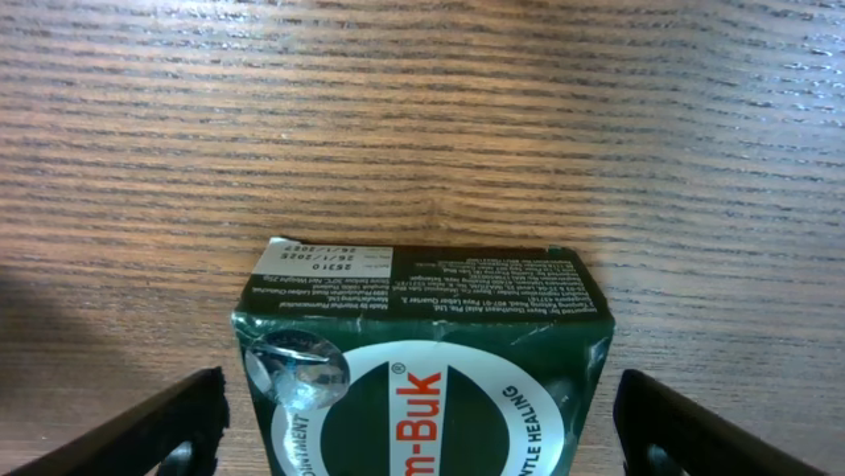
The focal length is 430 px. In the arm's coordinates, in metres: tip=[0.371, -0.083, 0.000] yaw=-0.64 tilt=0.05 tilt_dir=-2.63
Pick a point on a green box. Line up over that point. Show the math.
Green box: pixel (423, 329)
Going straight down, the gripper lands at: (419, 391)
Error right in the image ≈ 0.001 m
Error up in the image ≈ 0.029 m
Image right, in the arm's axes = (cos(yaw), sin(yaw)) = (cos(-0.64), sin(-0.64)) = (0.802, -0.597)
Image up, in the arm's axes = (-sin(yaw), cos(yaw)) = (0.597, 0.802)
Move = error right * image right + error up * image up = 0.001 * (0.802, -0.597) + 0.029 * (0.597, 0.802) = (0.018, 0.023) m
Goal = tip + move = (0.371, -0.083) + (0.018, 0.023) = (0.389, -0.060) m
Length of the move = sqrt(0.018^2 + 0.023^2) = 0.029 m
Lined up before moving (within 0.02 m)? 0.029 >= 0.02, so no
